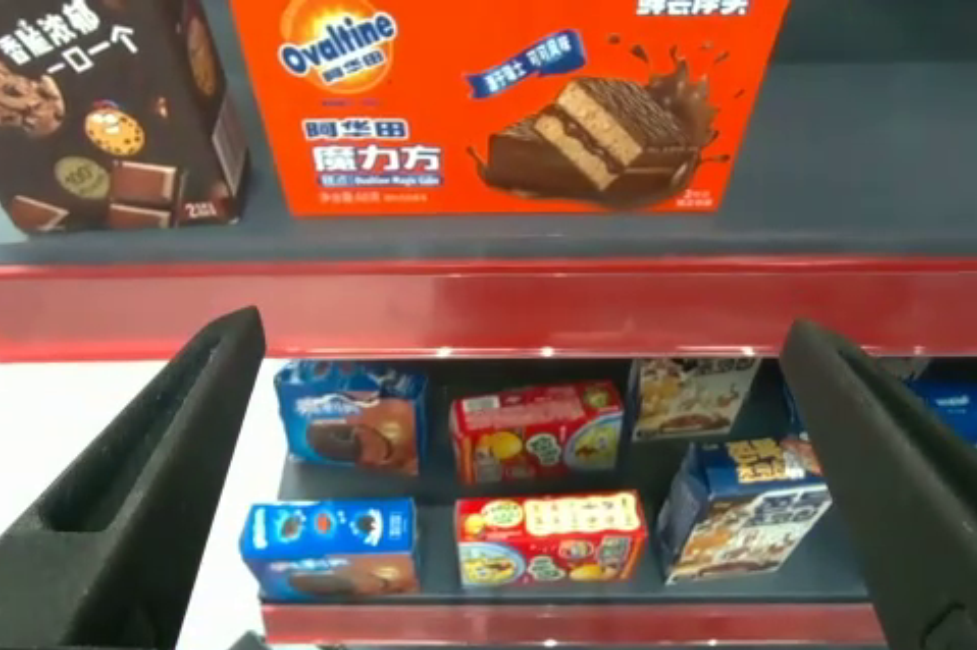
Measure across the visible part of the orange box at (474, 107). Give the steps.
Physical size ≈ 17.0 cm
Edges: (262, 107), (751, 107)
Apparent size = 751 - 262 = 489 px
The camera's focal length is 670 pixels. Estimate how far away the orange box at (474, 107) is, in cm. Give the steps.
Distance = focal length * physical size / apparent size = 670 * 17.0 / 489 = 23.3 cm
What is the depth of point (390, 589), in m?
0.557
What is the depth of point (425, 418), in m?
0.595
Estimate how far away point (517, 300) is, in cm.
26.0
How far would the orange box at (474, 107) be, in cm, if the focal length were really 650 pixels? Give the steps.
Distance = focal length * physical size / apparent size = 650 * 17.0 / 489 = 22.6 cm
